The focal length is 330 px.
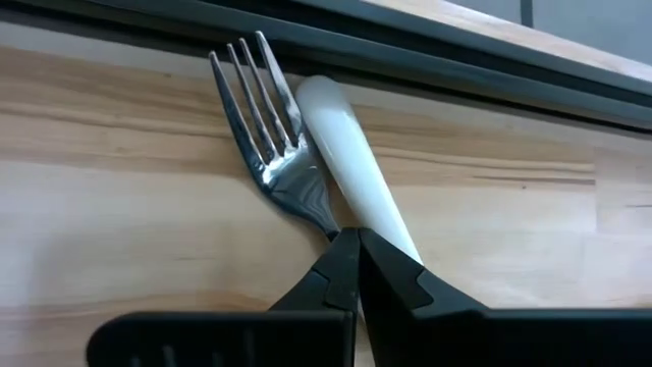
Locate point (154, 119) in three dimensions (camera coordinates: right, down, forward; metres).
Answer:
(-0.048, -0.018, 0.090)

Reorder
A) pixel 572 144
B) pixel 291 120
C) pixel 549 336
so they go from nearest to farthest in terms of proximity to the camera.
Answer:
pixel 549 336 < pixel 291 120 < pixel 572 144

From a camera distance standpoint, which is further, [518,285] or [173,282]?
[518,285]

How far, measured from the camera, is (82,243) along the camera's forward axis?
0.084 meters

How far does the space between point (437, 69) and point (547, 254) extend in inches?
3.64

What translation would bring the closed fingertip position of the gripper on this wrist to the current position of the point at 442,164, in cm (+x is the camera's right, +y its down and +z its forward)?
(3.3, -2.7, 1.3)

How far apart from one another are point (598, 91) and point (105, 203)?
179 millimetres

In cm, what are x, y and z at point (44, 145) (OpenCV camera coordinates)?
(-7.1, -1.0, 8.2)

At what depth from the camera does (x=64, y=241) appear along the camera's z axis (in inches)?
3.24

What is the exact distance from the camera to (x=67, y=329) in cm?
8.2

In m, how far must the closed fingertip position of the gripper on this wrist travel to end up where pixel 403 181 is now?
0.027

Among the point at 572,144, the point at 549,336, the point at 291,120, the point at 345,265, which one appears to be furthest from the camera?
the point at 572,144

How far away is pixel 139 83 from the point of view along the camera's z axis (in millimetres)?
89

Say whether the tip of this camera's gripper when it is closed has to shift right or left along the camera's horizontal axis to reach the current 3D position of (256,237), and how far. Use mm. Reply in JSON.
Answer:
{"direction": "left", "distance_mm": 31}

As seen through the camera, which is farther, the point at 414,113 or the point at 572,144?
the point at 572,144

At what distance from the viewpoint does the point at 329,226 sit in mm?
100

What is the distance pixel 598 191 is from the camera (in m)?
0.151

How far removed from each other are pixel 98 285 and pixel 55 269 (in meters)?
0.010

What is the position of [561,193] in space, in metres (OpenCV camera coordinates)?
(0.102, 0.003, 0.143)

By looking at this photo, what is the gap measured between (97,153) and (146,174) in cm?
1.3

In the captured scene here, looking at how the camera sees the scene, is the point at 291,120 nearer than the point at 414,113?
Yes

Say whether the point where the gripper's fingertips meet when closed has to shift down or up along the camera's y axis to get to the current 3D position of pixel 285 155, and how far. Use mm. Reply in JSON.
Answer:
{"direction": "up", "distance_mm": 28}

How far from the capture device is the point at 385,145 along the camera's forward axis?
0.376ft

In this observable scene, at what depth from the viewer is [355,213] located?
10.5cm

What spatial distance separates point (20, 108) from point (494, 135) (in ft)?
0.495

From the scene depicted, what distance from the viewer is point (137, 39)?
0.291 ft
